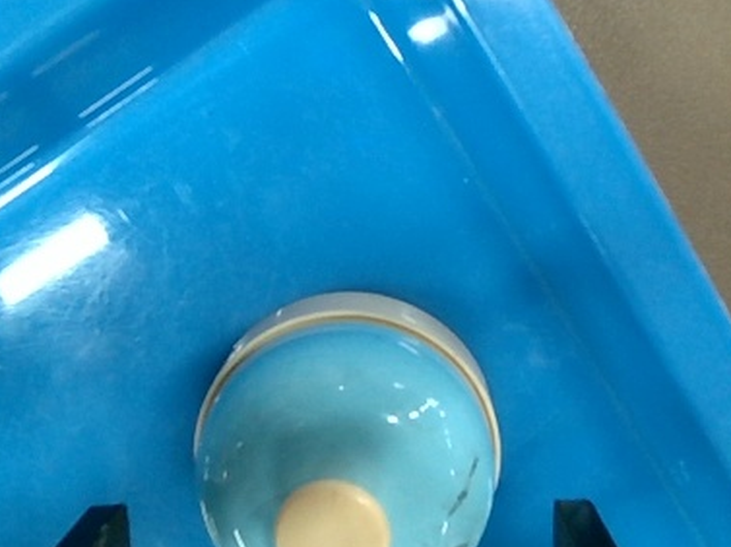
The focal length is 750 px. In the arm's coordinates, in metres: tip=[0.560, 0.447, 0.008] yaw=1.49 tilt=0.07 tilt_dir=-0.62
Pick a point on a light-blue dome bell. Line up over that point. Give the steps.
Light-blue dome bell: pixel (348, 456)
Where the gripper would land: (340, 518)
Gap right in the picture ≈ 0.004 m
Gap up in the picture ≈ 0.028 m
Picture right, in the arm's axes = (cos(yaw), sin(yaw)) = (cos(1.49), sin(1.49)) = (0.081, 0.997)
Picture up, in the arm's axes = (-sin(yaw), cos(yaw)) = (-0.997, 0.081)
Move = gap right × picture right + gap up × picture up = 0.004 × (0.081, 0.997) + 0.028 × (-0.997, 0.081) = (-0.028, 0.006) m
Target = tip + move = (0.560, 0.447) + (-0.028, 0.006) = (0.532, 0.453) m
Distance to move = √((-0.028)² + 0.006²) = 0.029 m
Lined up before the move (within 0.02 m)? 0.029 ≥ 0.02, so no
